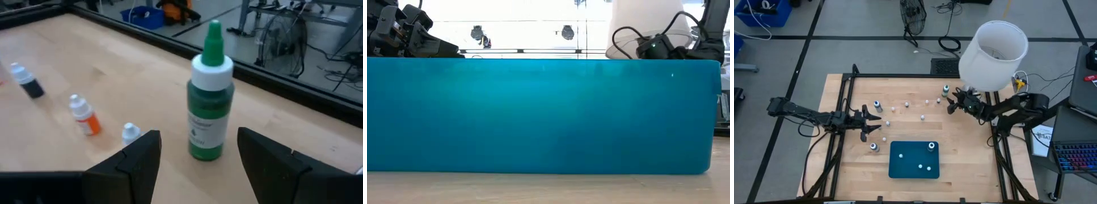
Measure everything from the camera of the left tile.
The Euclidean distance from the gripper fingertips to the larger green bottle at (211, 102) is 0.029 meters.
